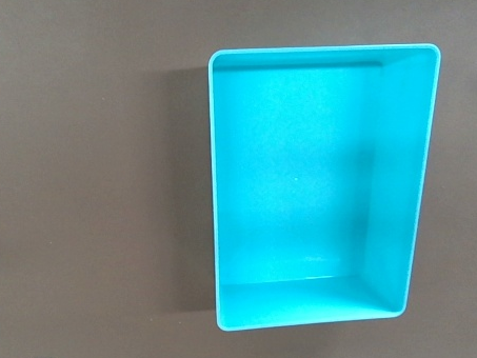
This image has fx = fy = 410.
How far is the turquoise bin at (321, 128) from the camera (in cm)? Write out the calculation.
Real size: about 25.3 cm
Edges: (213, 190), (423, 184)
Size in the image = sqrt((423 - 213)^2 + (190 - 184)^2) = 210 px
Distance from the camera = focal length * real size / size in the image = 410 * 25.3 / 210 = 49.4 cm
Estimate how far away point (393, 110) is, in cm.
49.9
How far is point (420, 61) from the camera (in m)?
0.441
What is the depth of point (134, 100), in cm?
50.3
